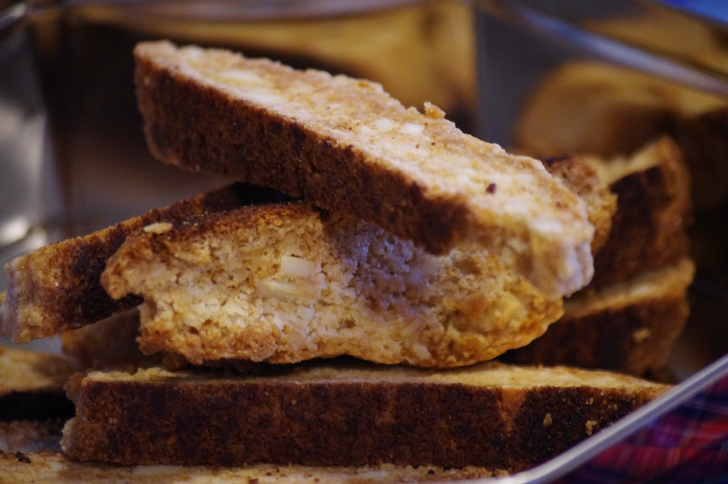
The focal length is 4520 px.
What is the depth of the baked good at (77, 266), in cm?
84.2
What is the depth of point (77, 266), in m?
0.83
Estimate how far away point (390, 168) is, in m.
0.81
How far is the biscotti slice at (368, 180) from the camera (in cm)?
81.8
